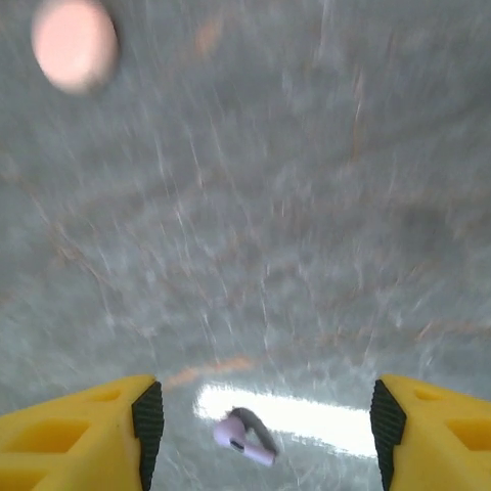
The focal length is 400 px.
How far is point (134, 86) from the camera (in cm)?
22.2
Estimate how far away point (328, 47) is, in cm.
18.3
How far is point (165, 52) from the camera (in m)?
0.215
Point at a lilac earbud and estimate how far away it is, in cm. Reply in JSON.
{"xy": [230, 432], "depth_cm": 19.4}
